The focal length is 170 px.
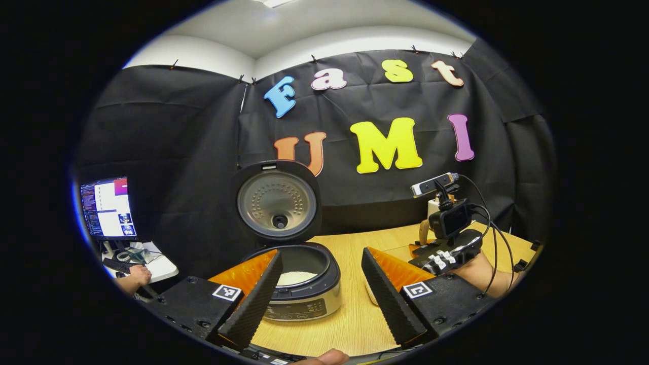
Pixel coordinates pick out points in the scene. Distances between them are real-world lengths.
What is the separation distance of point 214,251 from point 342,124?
1109 mm

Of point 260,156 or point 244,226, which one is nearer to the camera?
point 244,226

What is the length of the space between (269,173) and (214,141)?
2.538 feet

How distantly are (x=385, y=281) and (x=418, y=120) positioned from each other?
82.9cm

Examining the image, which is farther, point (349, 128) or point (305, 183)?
point (349, 128)

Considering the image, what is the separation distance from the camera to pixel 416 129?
652mm

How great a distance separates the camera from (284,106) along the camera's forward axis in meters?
0.895

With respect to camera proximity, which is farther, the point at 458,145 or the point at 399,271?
the point at 458,145

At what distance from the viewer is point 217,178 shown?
81.6 centimetres

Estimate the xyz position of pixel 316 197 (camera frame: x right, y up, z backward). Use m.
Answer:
(-0.016, -0.037, -0.376)

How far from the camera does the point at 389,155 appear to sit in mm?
720

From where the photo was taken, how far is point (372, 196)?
0.764 m

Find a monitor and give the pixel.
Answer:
[107, 207]

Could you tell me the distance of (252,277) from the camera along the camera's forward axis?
3.36 inches

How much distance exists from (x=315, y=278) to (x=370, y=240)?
1.664 feet

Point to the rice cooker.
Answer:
(299, 294)

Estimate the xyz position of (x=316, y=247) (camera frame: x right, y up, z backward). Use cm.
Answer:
(-1.6, -17.0, -34.9)

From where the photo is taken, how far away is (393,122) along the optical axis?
0.689 meters

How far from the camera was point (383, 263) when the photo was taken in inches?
4.03
